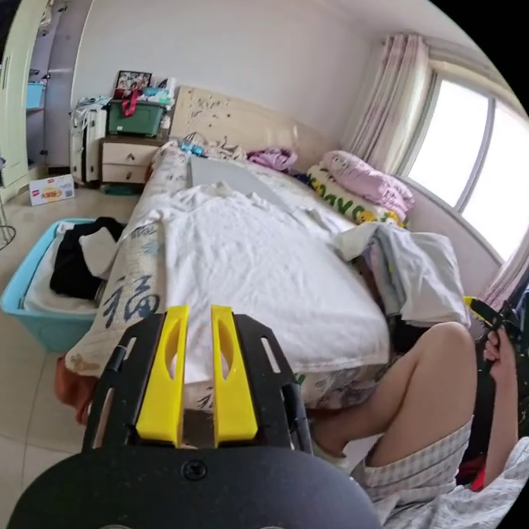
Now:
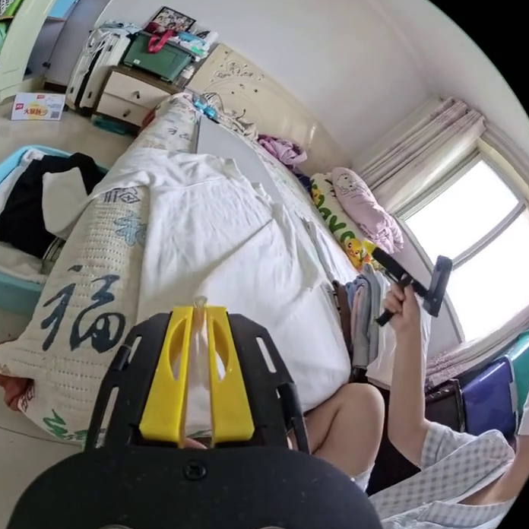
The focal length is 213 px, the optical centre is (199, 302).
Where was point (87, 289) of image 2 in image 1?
[131, 287]
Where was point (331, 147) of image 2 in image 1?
[315, 138]
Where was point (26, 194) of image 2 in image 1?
[69, 255]
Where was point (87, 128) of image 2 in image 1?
[100, 198]
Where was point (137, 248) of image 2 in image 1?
[161, 258]
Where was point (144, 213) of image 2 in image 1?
[160, 237]
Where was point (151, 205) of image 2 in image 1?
[165, 231]
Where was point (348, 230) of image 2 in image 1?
[356, 206]
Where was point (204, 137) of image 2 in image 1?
[196, 173]
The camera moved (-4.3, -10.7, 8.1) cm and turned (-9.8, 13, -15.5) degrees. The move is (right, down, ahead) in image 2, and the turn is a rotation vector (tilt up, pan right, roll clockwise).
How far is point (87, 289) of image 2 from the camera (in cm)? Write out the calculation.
In image 1: (131, 287)
Lens distortion: too large to triangulate
Depth ≈ 22.7 cm
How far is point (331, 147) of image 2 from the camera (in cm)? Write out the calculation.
In image 1: (315, 138)
Lens distortion: too large to triangulate
Depth ≈ 179.0 cm
